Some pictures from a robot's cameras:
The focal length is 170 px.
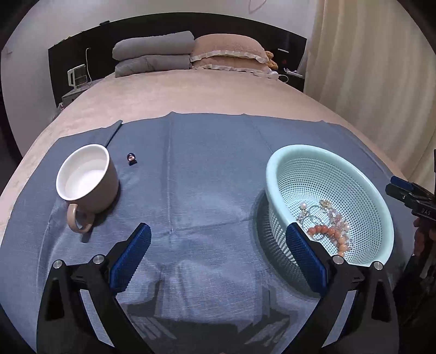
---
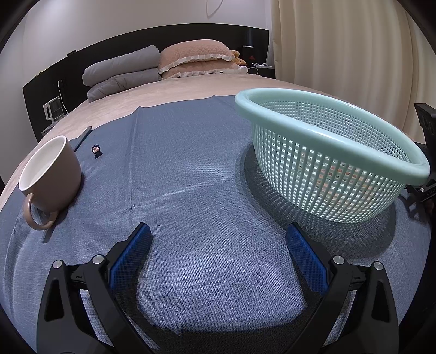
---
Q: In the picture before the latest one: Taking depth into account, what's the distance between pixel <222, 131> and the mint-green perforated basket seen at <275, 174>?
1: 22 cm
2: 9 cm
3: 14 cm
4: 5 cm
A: 1
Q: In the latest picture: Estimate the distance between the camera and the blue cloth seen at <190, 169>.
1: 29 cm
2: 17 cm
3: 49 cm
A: 2
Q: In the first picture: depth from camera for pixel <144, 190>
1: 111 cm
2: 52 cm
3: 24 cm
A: 3
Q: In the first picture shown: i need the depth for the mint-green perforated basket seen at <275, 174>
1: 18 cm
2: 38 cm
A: 1
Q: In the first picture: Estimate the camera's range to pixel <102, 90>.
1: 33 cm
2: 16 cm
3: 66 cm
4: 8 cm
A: 3
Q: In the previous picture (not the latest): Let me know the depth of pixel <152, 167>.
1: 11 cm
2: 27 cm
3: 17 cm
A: 2
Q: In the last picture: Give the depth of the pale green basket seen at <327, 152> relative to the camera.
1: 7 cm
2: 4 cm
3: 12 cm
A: 1
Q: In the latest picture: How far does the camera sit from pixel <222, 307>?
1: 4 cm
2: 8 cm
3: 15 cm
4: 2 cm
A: 2
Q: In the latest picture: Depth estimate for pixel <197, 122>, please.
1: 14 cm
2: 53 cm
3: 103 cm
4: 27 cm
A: 4
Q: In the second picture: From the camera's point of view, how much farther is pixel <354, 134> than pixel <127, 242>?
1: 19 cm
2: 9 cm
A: 2
